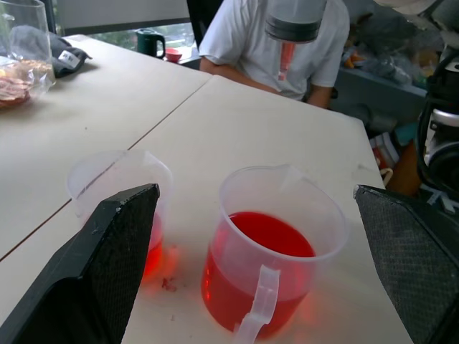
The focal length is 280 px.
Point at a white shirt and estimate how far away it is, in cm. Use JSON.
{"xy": [237, 41], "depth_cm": 89.5}
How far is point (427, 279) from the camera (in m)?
0.064
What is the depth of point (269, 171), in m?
0.225
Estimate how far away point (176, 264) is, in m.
0.250
